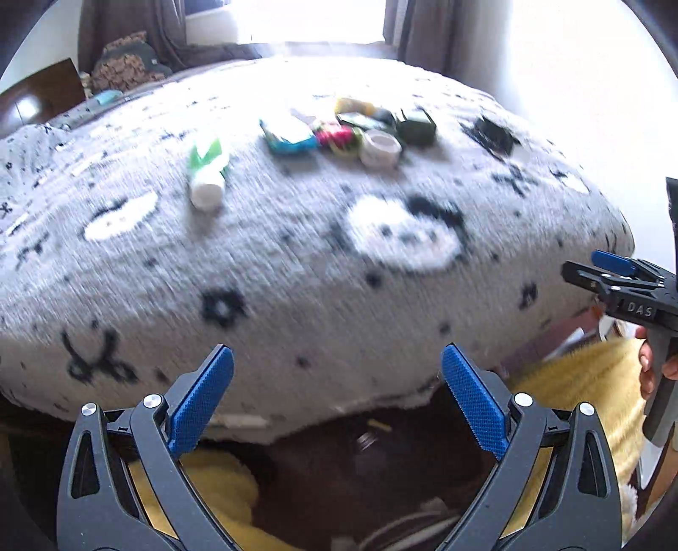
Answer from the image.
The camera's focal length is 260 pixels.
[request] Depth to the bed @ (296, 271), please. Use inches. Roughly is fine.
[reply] The bed @ (296, 271) sits about 6 in away.
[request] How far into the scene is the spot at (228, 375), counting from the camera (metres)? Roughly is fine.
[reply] Looks like 0.11 m.
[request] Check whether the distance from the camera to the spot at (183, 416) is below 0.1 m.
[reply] yes
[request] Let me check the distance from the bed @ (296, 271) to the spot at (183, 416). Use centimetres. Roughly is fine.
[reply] About 11 cm.
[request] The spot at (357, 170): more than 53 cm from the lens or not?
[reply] no
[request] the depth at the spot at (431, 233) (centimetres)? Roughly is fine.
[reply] Close to 18 cm.
